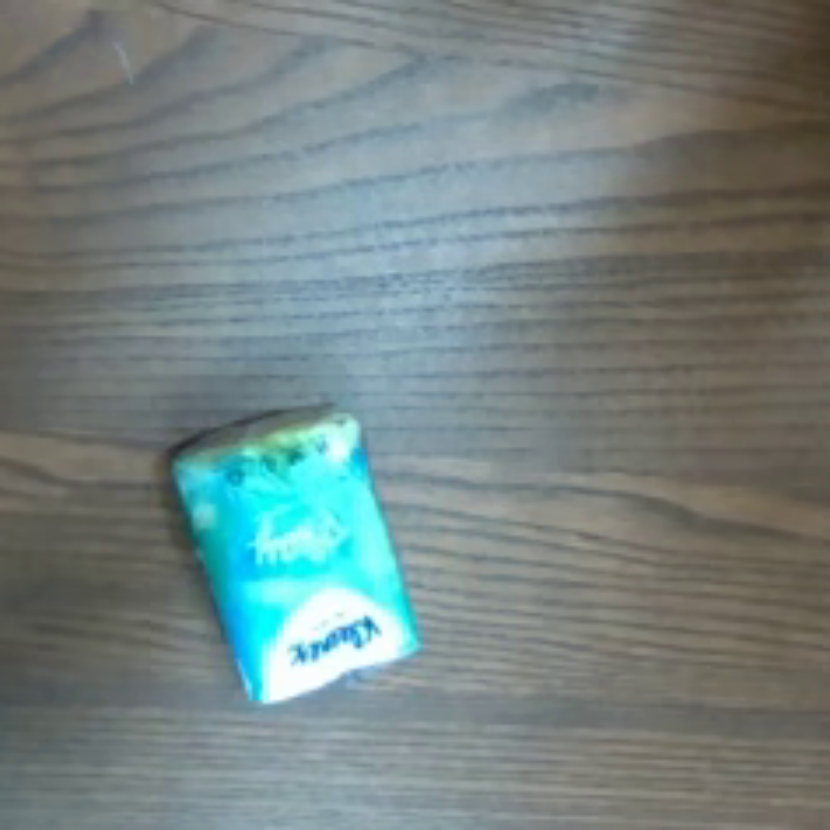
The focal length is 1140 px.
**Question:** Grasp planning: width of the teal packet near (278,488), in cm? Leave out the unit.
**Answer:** 5.0

